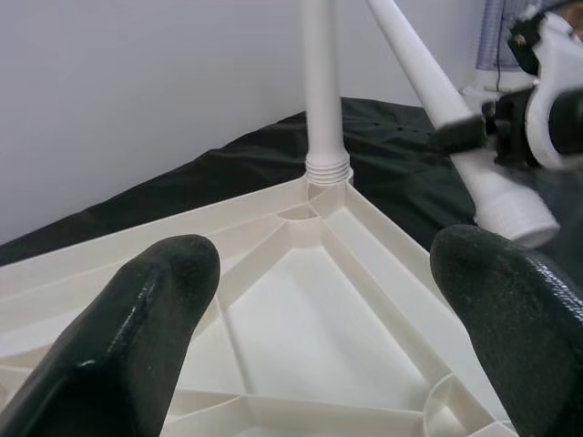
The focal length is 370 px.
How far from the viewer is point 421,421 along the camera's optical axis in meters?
0.205

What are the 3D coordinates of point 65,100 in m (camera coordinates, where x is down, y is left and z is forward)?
(-0.153, 0.301, 0.483)

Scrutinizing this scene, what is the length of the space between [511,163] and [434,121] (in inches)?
3.14

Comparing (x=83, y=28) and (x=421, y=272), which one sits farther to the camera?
(x=83, y=28)

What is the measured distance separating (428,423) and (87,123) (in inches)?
20.83

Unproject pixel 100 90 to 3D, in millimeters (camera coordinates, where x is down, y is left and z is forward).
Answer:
(-174, 266, 505)

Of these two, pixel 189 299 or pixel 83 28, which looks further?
pixel 83 28

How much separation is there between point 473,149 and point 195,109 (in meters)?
0.456

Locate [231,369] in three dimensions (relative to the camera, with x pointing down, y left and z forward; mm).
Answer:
(106, 44, 259)

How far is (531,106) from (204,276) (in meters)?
0.219

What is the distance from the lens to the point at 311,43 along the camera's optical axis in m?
0.349

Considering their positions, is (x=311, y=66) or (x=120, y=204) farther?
(x=120, y=204)

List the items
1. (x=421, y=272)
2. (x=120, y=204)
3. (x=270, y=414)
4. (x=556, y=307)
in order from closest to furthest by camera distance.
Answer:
(x=556, y=307) → (x=270, y=414) → (x=421, y=272) → (x=120, y=204)

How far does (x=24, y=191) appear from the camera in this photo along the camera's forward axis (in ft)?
1.587

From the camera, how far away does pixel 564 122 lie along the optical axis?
0.204 m

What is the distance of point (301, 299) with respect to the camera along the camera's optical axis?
30.8cm

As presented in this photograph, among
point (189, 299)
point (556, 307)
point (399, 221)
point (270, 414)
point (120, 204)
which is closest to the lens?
point (556, 307)

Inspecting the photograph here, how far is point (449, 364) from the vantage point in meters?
0.235

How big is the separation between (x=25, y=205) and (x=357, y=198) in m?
0.434

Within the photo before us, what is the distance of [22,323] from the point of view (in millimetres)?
327

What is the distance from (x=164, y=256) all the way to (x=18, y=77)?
509 millimetres

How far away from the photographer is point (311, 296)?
309 mm

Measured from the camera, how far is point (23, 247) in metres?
0.440
